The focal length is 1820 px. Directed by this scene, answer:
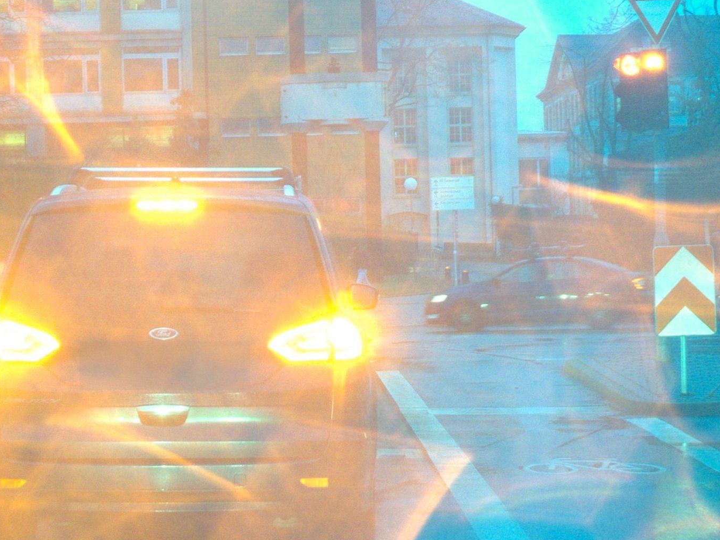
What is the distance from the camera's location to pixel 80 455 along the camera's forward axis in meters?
7.56

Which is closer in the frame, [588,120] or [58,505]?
[58,505]

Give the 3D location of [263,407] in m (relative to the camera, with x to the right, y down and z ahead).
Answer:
(-0.40, 0.57, 7.56)

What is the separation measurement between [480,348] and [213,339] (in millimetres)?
8099

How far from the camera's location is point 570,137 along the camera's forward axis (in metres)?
15.4

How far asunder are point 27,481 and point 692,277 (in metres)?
8.84

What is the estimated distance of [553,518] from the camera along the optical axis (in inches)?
601

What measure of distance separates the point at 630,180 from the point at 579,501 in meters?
2.72

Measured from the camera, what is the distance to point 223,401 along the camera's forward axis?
754 centimetres

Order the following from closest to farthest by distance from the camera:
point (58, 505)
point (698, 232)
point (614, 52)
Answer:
point (58, 505), point (614, 52), point (698, 232)

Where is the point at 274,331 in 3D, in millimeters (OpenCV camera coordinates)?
(-354, 254, 7548)

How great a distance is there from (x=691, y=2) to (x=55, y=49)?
260 inches

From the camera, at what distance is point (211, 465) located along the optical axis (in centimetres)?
751

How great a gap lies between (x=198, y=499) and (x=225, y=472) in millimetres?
162

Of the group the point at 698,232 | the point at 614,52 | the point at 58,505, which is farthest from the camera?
the point at 698,232

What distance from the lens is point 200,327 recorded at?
750 centimetres

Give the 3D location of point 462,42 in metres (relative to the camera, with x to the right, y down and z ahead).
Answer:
(1.04, -2.31, 18.53)

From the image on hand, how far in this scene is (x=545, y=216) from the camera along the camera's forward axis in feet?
50.9

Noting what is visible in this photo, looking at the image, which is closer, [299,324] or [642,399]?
[299,324]

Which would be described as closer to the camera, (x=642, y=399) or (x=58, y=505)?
(x=58, y=505)

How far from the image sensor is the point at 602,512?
15300 millimetres

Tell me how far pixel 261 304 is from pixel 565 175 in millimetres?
8205

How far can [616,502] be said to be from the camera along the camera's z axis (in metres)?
15.3
